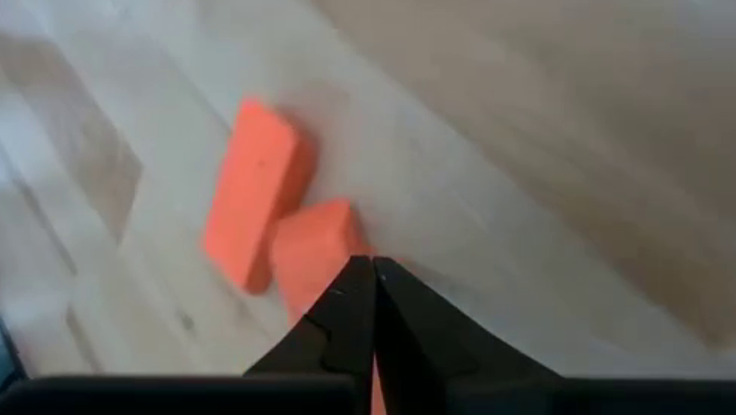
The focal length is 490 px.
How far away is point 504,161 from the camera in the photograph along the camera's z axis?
3.72 inches

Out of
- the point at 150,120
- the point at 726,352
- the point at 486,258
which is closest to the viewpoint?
the point at 726,352

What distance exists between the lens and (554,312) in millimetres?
95

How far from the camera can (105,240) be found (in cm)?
20.2

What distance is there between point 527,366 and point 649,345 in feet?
0.118

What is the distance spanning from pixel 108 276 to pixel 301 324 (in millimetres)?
171

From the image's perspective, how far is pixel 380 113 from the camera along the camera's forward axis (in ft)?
0.355

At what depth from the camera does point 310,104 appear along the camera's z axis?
0.120 meters

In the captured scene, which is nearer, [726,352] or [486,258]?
[726,352]

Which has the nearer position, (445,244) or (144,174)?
(445,244)

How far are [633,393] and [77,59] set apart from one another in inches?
8.56

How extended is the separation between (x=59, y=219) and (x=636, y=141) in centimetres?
24.6

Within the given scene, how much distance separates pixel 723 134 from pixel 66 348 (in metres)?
0.296

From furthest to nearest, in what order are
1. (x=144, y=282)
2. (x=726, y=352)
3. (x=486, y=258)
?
(x=144, y=282)
(x=486, y=258)
(x=726, y=352)

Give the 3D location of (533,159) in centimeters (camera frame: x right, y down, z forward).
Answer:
(3.0, -0.9, 9.1)

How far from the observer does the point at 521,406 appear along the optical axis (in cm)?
4.1

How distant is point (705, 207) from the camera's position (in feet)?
0.257

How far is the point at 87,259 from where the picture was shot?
21.6cm

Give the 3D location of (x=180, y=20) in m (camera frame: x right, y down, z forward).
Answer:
(-0.058, -0.058, 0.143)

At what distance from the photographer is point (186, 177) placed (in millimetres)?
157

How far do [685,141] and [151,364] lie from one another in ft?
0.652

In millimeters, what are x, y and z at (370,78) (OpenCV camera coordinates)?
(0, -29, 108)

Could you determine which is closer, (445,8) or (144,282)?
(445,8)
